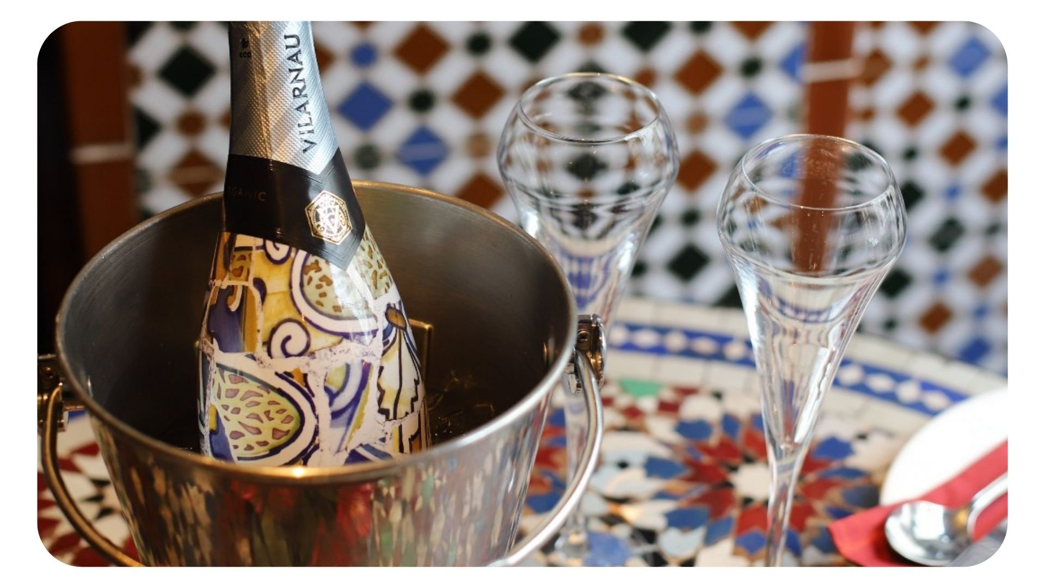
How wide is the champagne flute at (589, 199), so I know how far to open the claw?
A) 20.7 cm
B) 6.4 cm
C) 11.5 cm
B
What width must the gripper clear to close on the silver spoon at (939, 526)?
A) 5.1 cm
B) 2.9 cm
C) 1.6 cm
B
Give the depth of the red and white napkin at (949, 494) relative to the camera.
A) 262.0 cm
B) 77.7 cm
C) 142.7 cm
B
I'd like to know the distance between the red and white napkin at (949, 494) and the cava bottle at (299, 282).
A) 47.0 cm
B) 67.2 cm
C) 32.9 cm
C
Report the depth value at the cava bottle at (299, 282).
A) 26.2 cm
B) 41.0 cm
C) 16.8 cm
D) 63.9 cm
D
